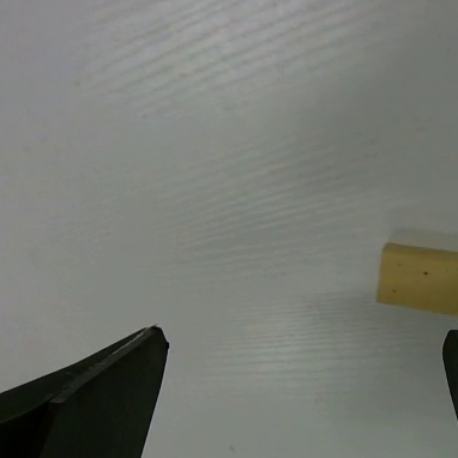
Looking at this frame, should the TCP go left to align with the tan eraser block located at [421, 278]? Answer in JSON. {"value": false}
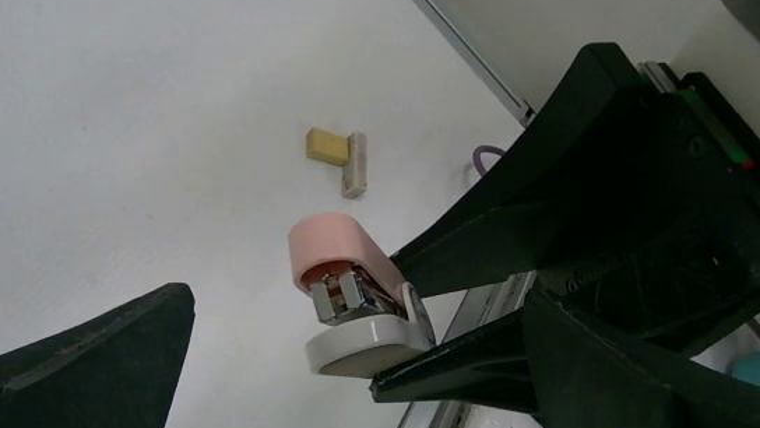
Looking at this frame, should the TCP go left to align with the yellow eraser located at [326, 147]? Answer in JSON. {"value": true}
